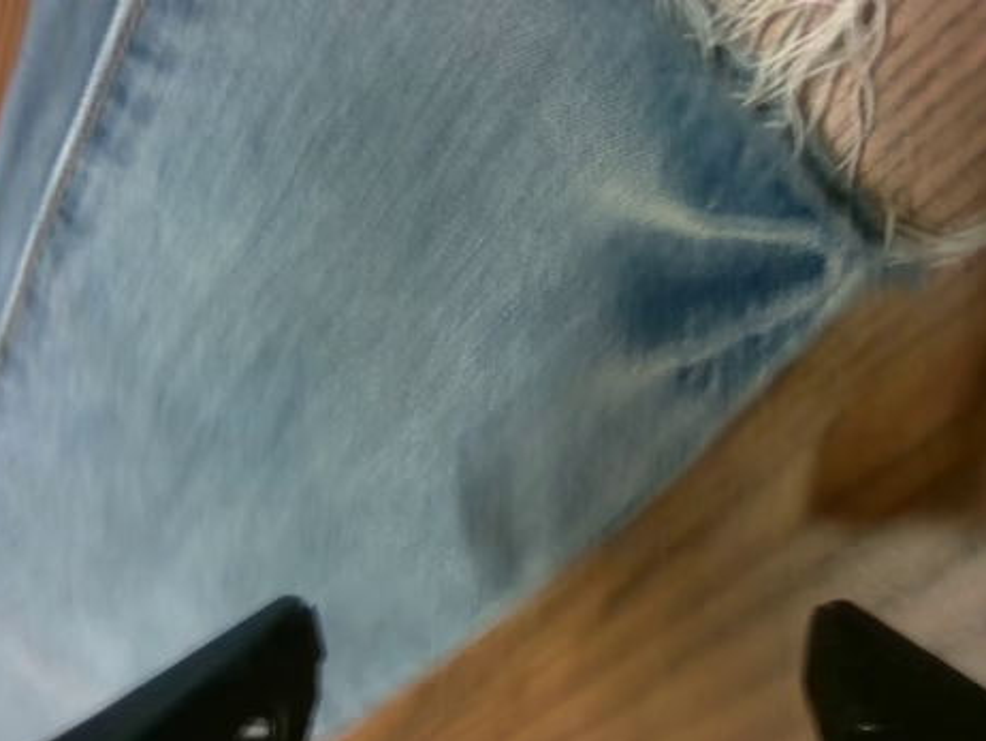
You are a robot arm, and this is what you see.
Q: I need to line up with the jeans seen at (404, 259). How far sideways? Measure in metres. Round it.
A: left 0.03
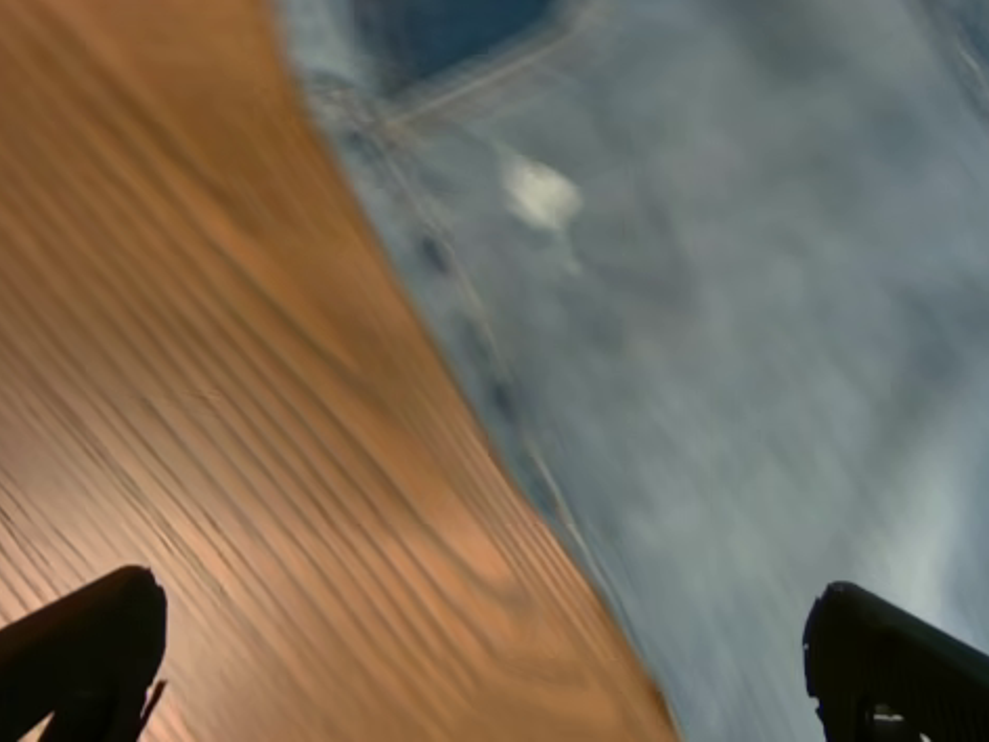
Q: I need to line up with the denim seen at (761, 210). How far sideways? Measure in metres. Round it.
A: right 0.10
